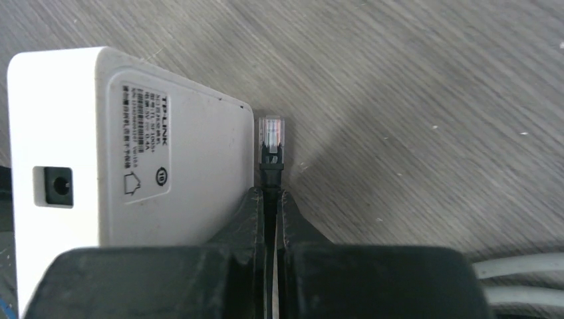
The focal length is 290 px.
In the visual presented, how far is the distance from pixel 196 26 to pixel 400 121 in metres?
0.121

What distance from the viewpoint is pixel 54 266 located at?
1.31 inches

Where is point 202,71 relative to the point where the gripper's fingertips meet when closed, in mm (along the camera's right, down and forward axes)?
(-40, -70, 13)

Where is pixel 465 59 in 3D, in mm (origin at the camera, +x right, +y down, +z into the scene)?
(79, -44, 120)

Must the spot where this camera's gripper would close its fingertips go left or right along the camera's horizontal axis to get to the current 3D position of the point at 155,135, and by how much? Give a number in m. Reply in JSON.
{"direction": "left", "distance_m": 0.028}

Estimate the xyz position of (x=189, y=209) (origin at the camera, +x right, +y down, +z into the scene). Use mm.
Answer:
(-27, 14, 88)

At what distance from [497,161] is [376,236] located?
6.0 centimetres

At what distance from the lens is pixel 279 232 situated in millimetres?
92

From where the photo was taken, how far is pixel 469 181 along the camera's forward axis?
0.402 ft

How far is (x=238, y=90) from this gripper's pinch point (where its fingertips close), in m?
0.061

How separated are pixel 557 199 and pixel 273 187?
0.115 meters

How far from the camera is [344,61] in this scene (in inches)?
5.38

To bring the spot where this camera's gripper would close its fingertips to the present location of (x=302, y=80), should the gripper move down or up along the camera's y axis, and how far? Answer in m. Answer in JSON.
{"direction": "up", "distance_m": 0.059}

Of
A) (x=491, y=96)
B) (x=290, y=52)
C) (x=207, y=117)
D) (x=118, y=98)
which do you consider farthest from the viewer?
(x=290, y=52)

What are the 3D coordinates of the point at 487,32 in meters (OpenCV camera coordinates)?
(0.086, -0.054, 0.117)

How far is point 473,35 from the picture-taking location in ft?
0.390

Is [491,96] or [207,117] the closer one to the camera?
[207,117]

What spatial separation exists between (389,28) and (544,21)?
2.23 inches

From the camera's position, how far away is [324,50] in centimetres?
13.9

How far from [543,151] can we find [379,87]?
6.9 centimetres

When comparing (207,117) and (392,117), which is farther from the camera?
(392,117)

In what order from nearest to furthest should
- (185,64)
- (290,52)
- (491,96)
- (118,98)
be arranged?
(118,98)
(491,96)
(290,52)
(185,64)

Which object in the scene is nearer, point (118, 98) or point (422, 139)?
point (118, 98)

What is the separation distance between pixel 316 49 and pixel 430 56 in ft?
0.168

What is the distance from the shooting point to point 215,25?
0.158m

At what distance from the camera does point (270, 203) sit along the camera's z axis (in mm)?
125

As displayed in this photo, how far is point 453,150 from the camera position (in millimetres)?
124
